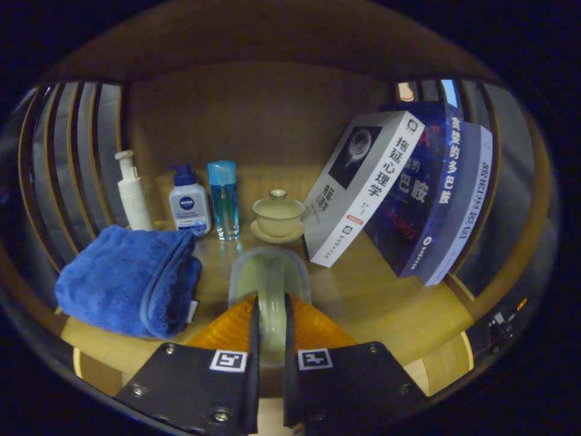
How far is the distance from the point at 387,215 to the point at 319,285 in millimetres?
163

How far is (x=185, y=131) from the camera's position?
0.929 feet

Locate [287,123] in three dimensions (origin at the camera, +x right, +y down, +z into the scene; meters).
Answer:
(-0.003, -0.190, 0.312)

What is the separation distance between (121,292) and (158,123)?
325 mm

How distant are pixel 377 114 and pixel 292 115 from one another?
148 mm

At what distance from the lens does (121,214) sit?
0.260 meters

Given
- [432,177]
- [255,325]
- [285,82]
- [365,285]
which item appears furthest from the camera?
[285,82]

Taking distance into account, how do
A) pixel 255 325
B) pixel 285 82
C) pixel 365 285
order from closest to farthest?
pixel 255 325
pixel 365 285
pixel 285 82

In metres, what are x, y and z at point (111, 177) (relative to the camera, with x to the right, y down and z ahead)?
(-0.305, -0.087, 0.229)

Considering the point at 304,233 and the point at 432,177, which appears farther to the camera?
the point at 304,233

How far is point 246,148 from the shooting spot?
0.323 m

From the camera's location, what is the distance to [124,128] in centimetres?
23.2

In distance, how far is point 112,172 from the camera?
0.229 m

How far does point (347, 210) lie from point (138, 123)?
40.1cm

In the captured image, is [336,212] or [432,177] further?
[336,212]

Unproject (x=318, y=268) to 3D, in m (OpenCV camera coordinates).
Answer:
(0.039, 0.079, 0.263)

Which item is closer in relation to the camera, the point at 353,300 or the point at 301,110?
the point at 353,300

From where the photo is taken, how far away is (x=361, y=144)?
0.250 metres

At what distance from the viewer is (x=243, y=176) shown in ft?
1.144

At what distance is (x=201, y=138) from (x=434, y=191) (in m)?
0.361

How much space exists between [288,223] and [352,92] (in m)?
0.312

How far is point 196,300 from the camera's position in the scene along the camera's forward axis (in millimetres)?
192

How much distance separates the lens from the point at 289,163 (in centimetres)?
35.2
